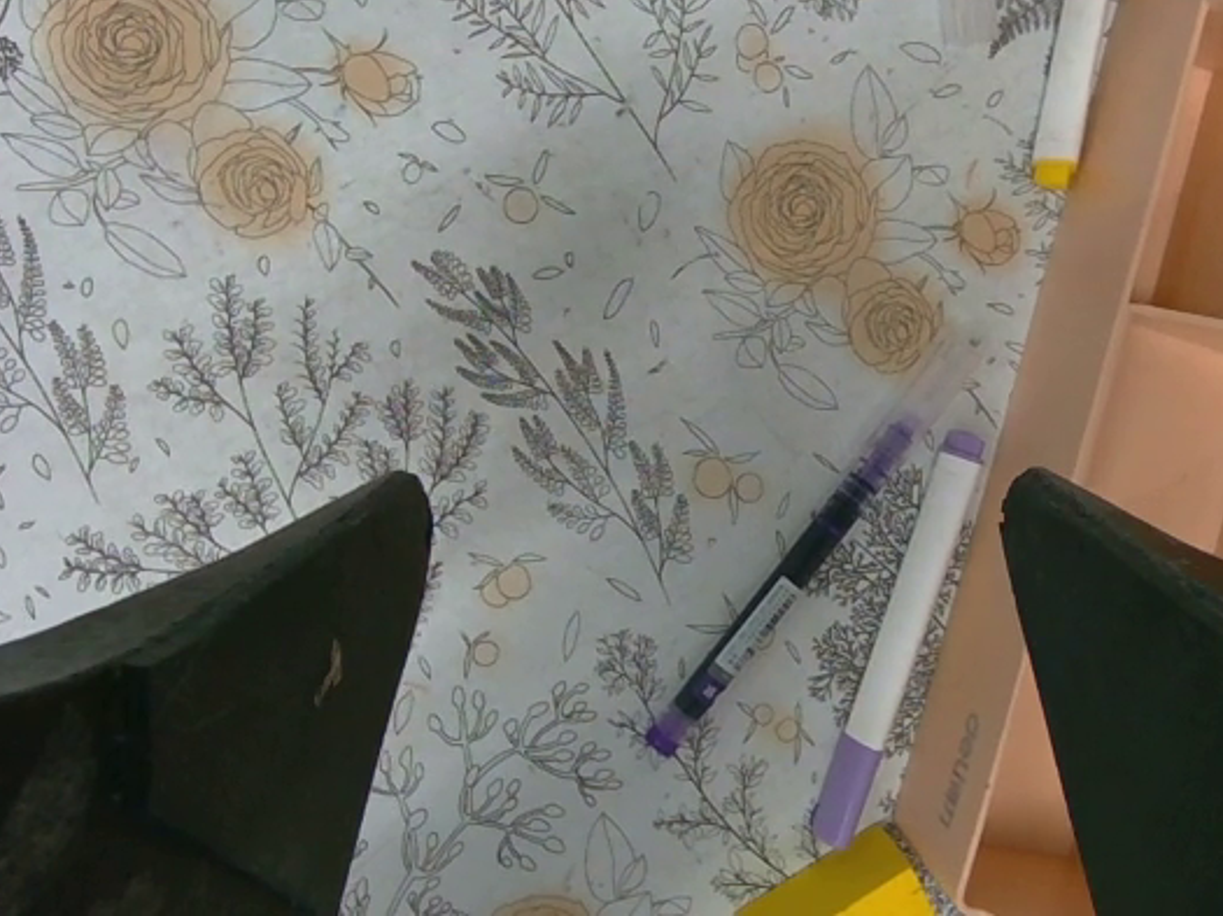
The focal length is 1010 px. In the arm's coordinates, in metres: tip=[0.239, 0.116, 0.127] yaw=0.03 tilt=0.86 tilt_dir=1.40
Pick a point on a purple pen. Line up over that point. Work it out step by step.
Purple pen: at (748, 635)
Spot straight below the gripper: (616, 417)
Error right in the image ≈ 0.034 m
Error up in the image ≈ -0.059 m
Image right, in the arm's axes = (cos(yaw), sin(yaw)) = (cos(0.03), sin(0.03)) = (1.000, 0.030)
Image up, in the arm's axes = (-sin(yaw), cos(yaw)) = (-0.030, 1.000)
Move = error right · image right + error up · image up = 0.034 · (1.000, 0.030) + (-0.059) · (-0.030, 1.000) = (0.036, -0.058) m
New position = tip + move = (0.239, 0.116) + (0.036, -0.058) = (0.275, 0.058) m
Distance to move = √(0.036² + (-0.058)²) = 0.068 m
Already lined up (within 0.02 m)? 0.068 ≥ 0.02, so no
